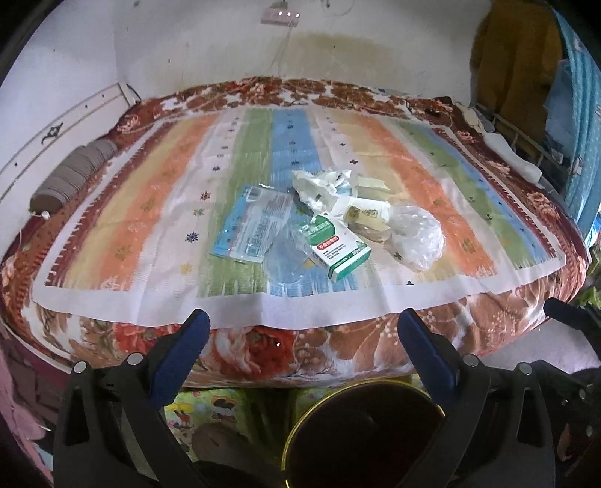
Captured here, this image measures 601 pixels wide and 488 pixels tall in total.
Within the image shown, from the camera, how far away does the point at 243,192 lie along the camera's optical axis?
16.19 inches

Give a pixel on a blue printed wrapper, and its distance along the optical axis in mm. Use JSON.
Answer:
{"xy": [252, 225], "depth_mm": 352}

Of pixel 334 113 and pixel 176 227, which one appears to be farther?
pixel 334 113

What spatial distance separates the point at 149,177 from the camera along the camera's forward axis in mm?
474

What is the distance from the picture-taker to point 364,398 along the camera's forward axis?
28.1 centimetres

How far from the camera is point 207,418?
0.403 meters

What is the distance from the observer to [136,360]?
0.205 feet

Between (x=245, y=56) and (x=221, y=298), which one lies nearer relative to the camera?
(x=221, y=298)

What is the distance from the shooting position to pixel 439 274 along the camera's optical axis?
322 millimetres

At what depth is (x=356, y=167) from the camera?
0.521 metres

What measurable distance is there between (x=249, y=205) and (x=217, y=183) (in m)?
0.136

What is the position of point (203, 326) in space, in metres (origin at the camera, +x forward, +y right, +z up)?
(0.101, -0.049, -0.038)

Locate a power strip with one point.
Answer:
(279, 15)

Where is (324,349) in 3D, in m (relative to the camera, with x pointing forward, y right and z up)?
(0.260, 0.025, -0.123)

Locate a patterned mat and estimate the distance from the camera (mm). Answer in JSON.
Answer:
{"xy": [210, 410], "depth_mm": 421}

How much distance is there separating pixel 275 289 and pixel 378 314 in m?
0.138

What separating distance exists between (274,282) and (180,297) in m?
0.134

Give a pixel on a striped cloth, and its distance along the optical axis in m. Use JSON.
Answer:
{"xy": [150, 225], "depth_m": 0.363}

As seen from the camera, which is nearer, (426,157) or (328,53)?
(426,157)

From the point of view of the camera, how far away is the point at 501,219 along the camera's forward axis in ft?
1.476

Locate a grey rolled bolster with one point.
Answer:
(75, 176)

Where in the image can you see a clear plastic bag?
(415,235)

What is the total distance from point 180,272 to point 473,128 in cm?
143.6
